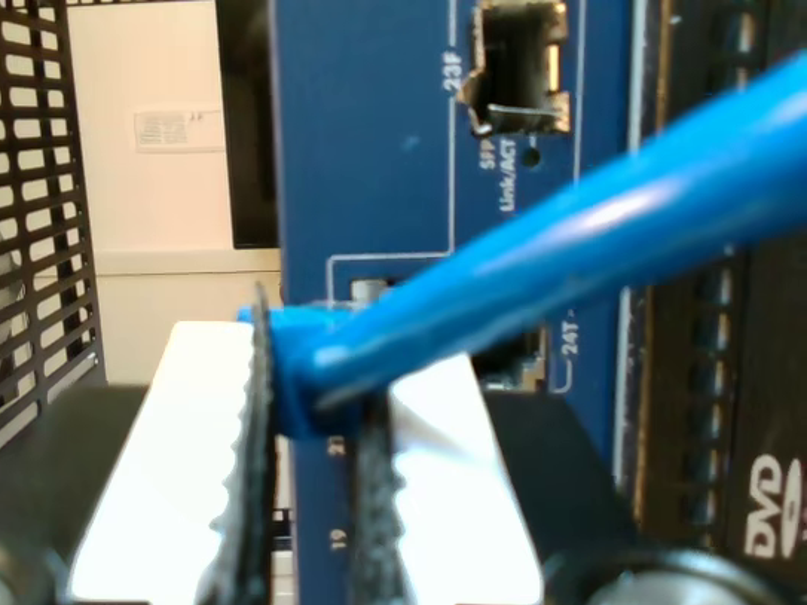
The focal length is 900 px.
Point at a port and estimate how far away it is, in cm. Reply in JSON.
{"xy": [511, 92], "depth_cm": 11.3}
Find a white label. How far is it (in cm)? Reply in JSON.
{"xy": [171, 130], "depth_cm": 229.7}
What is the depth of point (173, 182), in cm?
231.1
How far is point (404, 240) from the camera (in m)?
0.118
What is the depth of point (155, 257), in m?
2.338
